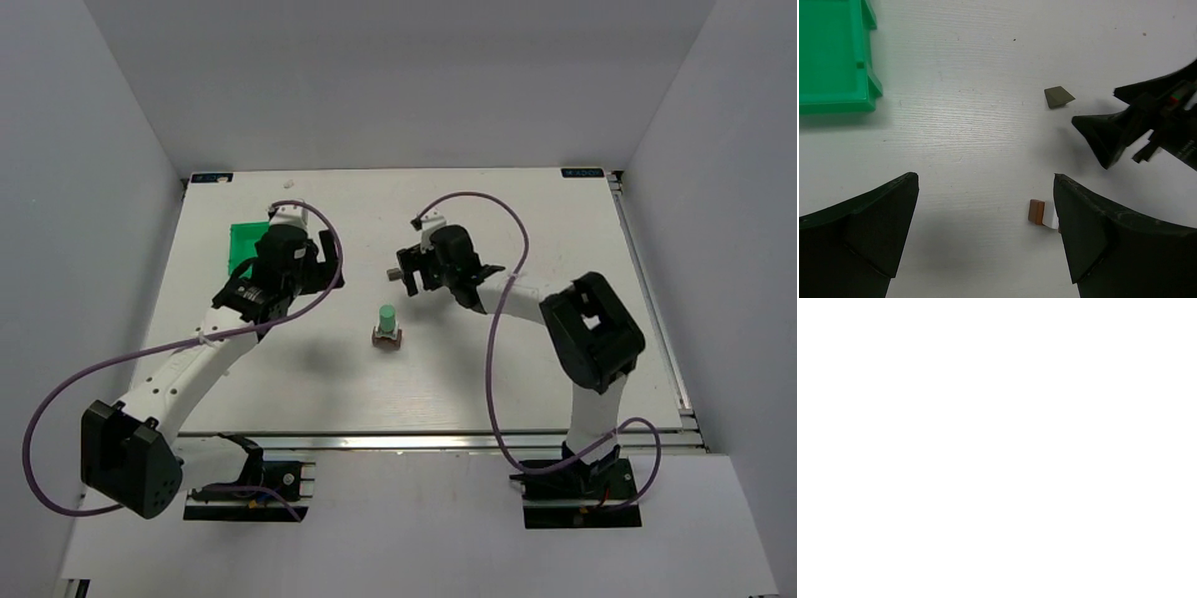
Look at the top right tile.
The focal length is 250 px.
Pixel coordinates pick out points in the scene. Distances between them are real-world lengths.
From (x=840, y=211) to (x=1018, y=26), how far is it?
35.4 centimetres

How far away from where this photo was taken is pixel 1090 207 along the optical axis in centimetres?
9.2

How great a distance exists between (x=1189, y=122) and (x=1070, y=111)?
6.36 inches

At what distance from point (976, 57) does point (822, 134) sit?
0.221 metres

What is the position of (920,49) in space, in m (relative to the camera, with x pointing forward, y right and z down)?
(0.326, -0.098, -0.136)

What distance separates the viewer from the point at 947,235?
31.6 centimetres

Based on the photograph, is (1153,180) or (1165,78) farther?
(1153,180)

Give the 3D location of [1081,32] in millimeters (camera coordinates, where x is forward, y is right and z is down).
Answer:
(380, 139, -187)

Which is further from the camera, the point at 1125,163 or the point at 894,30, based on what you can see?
the point at 1125,163

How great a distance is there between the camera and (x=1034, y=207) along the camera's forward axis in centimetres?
32.7

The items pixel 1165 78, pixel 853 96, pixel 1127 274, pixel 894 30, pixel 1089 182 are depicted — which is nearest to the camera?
pixel 1127 274

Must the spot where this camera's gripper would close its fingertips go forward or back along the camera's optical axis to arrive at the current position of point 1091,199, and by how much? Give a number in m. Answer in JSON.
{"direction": "back", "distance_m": 0.050}

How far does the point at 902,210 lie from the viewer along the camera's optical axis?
125 mm

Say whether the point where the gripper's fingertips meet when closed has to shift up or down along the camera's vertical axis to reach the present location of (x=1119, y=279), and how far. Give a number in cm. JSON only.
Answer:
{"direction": "down", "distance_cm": 2.2}

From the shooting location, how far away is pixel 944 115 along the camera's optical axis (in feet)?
1.072

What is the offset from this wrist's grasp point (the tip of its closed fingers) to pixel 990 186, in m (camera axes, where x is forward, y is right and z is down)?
(0.183, 0.001, 0.031)

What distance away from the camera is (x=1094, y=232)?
0.088 metres

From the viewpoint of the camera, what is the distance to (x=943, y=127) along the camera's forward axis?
32.5 centimetres

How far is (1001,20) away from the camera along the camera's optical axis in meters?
0.353

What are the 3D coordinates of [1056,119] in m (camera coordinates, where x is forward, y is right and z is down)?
(0.360, 0.094, -0.046)

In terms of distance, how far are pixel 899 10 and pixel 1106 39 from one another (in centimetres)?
31.5

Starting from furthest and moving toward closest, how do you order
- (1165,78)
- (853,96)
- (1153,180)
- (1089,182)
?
(1153,180) → (1089,182) → (1165,78) → (853,96)

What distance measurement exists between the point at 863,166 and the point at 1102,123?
0.288 m

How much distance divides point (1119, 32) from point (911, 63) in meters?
0.333

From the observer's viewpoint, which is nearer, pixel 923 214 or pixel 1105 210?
pixel 1105 210

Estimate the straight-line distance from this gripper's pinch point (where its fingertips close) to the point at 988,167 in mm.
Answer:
185

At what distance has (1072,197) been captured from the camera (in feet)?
0.374
